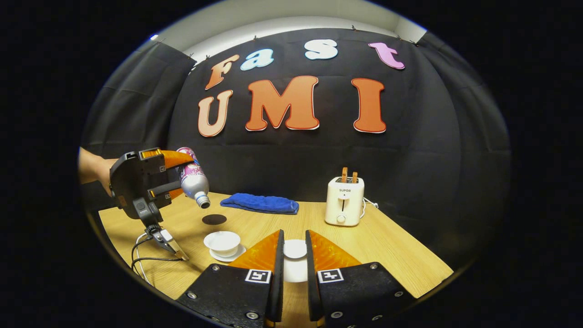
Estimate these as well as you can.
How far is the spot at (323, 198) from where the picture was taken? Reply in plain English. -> Roughly 71.2 cm.
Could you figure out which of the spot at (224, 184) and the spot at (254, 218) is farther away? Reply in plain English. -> That would be the spot at (224, 184).
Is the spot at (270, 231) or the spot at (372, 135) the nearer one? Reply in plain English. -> Going with the spot at (270, 231).
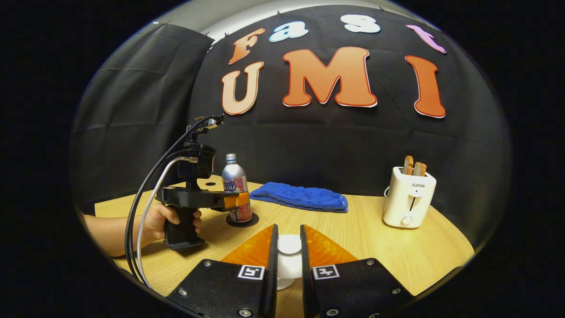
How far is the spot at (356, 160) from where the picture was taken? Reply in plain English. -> Roughly 52.4 cm.
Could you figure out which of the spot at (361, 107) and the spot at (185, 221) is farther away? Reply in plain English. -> That would be the spot at (361, 107).
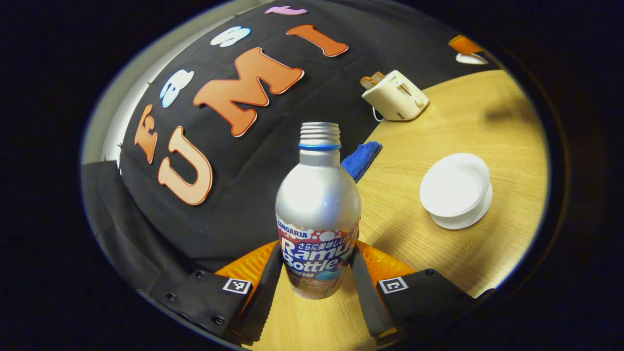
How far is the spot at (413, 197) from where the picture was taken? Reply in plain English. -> Roughly 20.4 cm.
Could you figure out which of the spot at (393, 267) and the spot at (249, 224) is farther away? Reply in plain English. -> That would be the spot at (249, 224).
